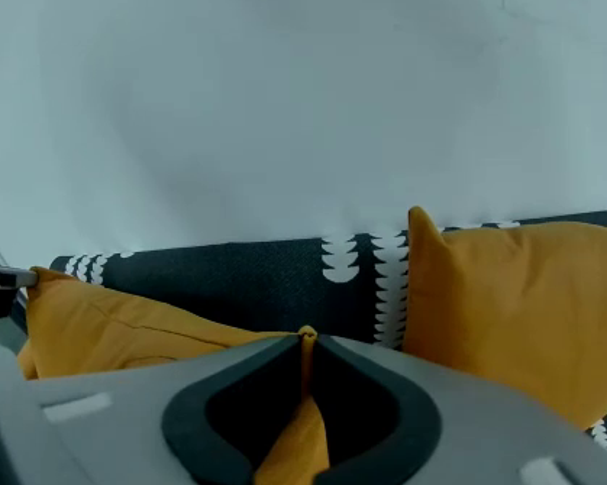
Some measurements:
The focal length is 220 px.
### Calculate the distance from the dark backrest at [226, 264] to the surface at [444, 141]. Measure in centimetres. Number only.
32.3

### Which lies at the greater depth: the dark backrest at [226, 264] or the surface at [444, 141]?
dark backrest at [226, 264]

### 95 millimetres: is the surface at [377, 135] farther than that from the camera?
Yes.

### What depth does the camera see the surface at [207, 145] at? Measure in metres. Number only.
0.248

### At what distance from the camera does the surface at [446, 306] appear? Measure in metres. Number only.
0.137

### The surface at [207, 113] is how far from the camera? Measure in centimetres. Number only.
22.4

